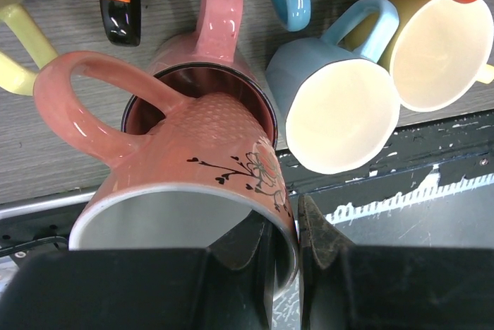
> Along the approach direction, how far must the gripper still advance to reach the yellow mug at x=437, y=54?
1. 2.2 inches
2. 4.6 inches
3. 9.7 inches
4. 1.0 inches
2
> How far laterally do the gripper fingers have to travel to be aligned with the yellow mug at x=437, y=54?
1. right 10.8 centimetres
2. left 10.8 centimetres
1
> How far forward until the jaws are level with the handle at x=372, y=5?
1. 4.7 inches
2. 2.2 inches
1
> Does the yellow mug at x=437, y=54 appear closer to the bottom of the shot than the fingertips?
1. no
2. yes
1
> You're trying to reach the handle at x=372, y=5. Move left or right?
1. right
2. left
1
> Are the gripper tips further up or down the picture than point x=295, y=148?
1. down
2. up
1
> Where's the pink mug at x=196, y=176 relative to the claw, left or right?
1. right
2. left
2
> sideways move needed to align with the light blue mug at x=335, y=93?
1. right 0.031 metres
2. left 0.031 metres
1
